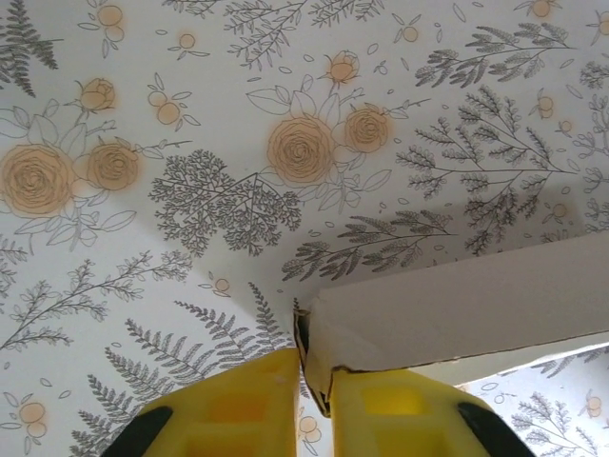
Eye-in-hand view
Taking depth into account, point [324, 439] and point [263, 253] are 120 millimeters apart.
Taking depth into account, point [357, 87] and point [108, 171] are 152 millimeters apart.
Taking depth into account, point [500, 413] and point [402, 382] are 218 millimeters apart.
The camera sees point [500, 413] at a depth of 239 millimeters.
